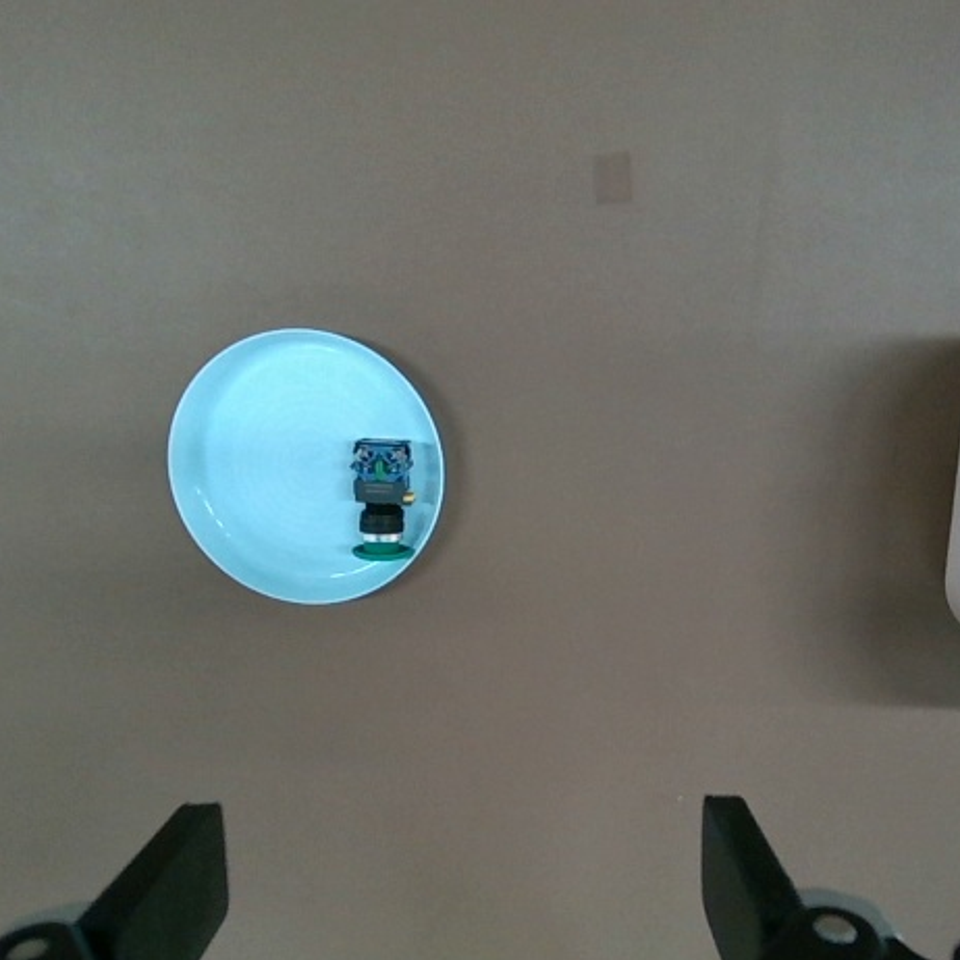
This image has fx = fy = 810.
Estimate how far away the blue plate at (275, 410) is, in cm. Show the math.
Actual size ≈ 18.2 cm
Opposite edges: (306, 331), (306, 601)
Size in pixels = 601 - 331 = 270 px
Distance = focal length · actual size / size in pixels = 810 · 18.2 / 270 = 54.6 cm
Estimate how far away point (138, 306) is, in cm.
52.8
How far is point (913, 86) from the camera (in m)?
0.474
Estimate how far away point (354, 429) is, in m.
0.536
